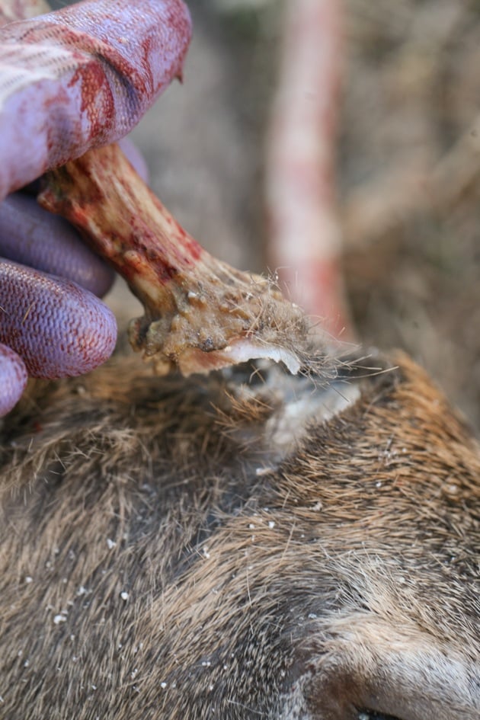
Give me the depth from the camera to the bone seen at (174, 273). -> 21.6cm
